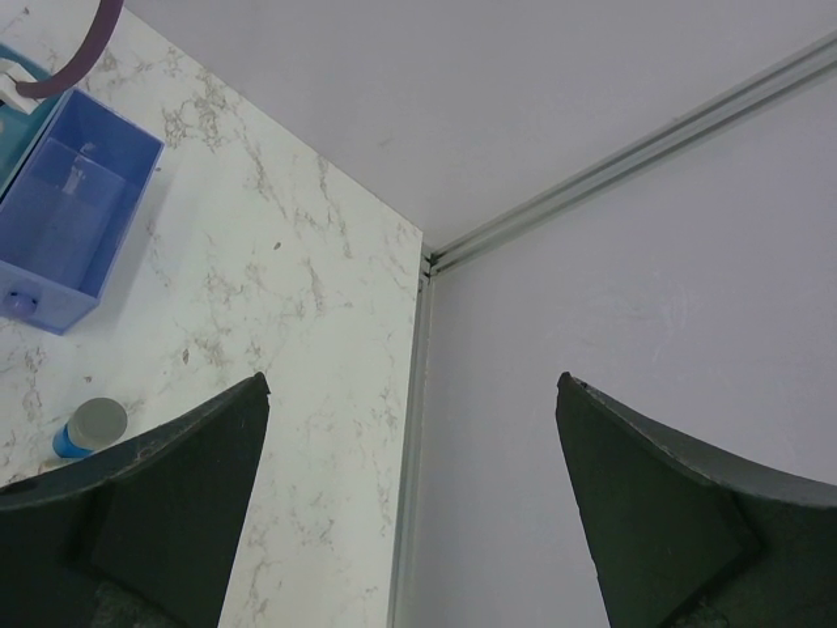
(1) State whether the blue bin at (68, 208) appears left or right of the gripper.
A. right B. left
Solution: B
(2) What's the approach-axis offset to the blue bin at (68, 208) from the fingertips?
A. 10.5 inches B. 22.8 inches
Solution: A
